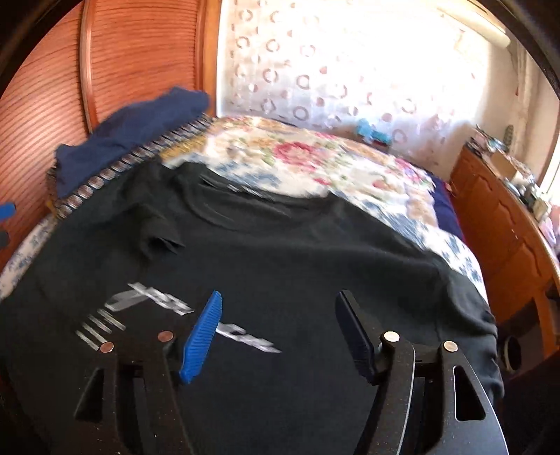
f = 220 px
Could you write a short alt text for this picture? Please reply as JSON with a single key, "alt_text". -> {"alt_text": "A gripper held over a dark garment spread out on a bed with floral bedding, with a patterned curtain behind."}
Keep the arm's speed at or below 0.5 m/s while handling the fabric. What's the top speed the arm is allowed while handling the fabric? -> 0.5 m/s
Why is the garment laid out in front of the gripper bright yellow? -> It isn't yellow; the garment is black or very dark, with some white stripes.
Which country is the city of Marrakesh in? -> Marrakesh is in Morocco.
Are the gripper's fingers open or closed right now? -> The gripper is open, with its two fingers apart.
Estimate the real-world distance between the spot at pixel <308, 222> and the bed at <350, 165>. [millimeters] Digits only. -> 836
